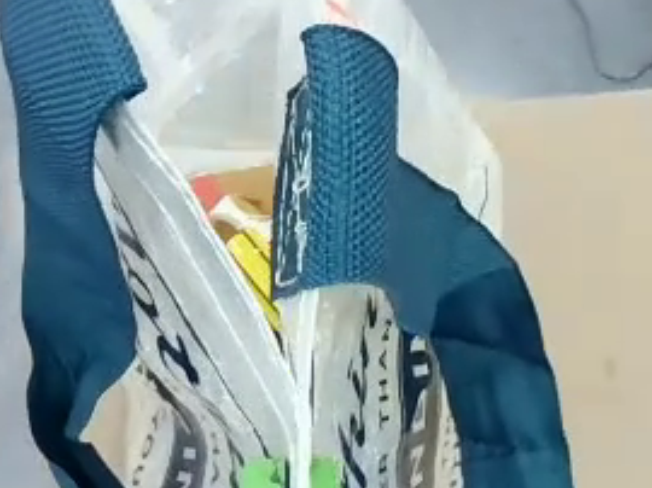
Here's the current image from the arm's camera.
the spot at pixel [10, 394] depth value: 144.6 centimetres
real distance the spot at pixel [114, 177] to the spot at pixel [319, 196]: 3.1 centimetres
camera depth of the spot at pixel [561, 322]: 49.9 centimetres
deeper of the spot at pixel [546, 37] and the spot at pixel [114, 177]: the spot at pixel [546, 37]
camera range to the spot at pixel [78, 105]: 12.2 centimetres
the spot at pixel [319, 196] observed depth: 13.1 centimetres
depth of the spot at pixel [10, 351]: 146.8 centimetres
